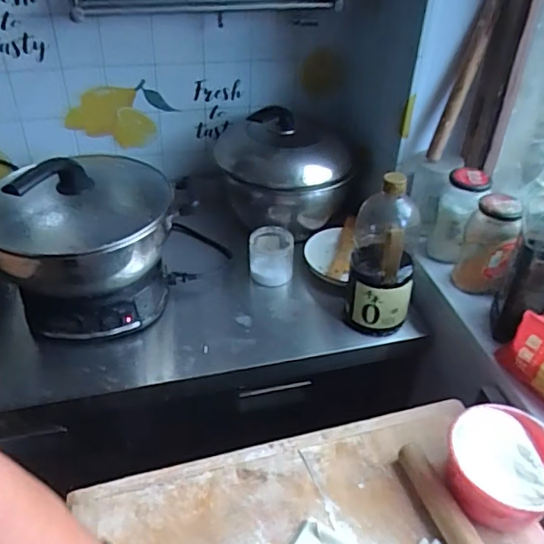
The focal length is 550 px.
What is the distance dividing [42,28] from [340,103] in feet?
1.97

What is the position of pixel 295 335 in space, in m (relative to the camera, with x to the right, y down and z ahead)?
(0.042, 0.113, 0.980)

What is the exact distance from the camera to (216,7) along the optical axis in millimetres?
1055

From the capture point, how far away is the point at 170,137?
4.149 feet

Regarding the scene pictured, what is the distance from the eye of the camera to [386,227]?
3.080 feet

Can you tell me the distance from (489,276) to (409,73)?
0.38 m

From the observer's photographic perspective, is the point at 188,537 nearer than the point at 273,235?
Yes

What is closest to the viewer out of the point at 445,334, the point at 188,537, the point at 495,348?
the point at 188,537

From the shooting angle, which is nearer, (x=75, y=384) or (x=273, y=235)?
(x=75, y=384)

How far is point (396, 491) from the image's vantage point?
2.351ft

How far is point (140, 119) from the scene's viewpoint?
4.009 ft

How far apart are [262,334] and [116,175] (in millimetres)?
381

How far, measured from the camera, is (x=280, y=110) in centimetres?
104.3

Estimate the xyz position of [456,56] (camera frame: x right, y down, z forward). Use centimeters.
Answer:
(31.2, -36.4, 93.6)

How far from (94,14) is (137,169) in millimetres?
286

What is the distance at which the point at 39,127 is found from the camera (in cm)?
116.3

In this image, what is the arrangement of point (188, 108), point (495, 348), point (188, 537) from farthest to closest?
point (188, 108) > point (495, 348) > point (188, 537)

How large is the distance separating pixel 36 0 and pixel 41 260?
536 millimetres

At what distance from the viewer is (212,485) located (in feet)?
2.34

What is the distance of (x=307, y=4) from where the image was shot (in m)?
1.08

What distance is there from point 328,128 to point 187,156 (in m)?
0.35

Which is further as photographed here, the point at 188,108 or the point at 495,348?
the point at 188,108

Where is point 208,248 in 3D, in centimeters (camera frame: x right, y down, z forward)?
(-13.4, -5.0, 116.7)
